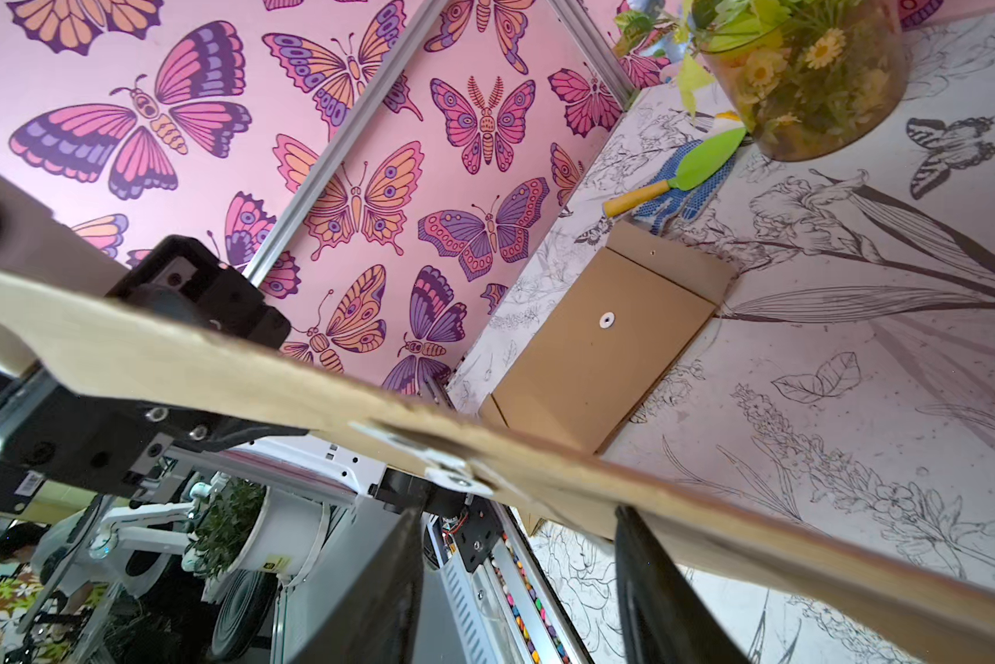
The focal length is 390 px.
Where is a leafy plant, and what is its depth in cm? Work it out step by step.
Position in the image: (226, 527)
Edges: (204, 516), (247, 540)
Size in pixels = √((247 - 204)² + (540 - 516)²) = 49 px
True size ≈ 10.0 cm
Distance from the camera = focal length · true size / size in pixels = 390 · 10.0 / 49 = 79.6 cm
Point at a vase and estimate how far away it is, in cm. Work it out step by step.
Position in the image: (814, 79)
Edges: (793, 4), (864, 134)
Size in pixels = √((864 - 793)² + (134 - 4)²) = 148 px
True size ≈ 14.9 cm
Distance from the camera = focal length · true size / size in pixels = 390 · 14.9 / 148 = 39.3 cm
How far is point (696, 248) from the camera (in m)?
0.510
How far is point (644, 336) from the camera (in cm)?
49.6
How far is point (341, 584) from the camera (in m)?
0.728
